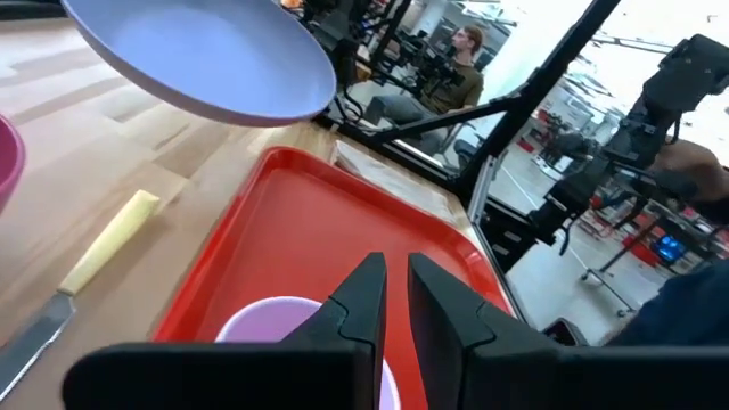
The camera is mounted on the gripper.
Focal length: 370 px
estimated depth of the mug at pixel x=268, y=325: 18.3 cm.
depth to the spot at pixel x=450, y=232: 58.6 cm.
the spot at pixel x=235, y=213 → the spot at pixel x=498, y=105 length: 59.1 cm.
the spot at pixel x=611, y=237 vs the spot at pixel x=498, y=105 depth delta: 341.3 cm.
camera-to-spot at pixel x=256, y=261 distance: 33.4 cm.
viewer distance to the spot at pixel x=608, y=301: 334.1 cm.
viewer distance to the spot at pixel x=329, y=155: 63.2 cm.
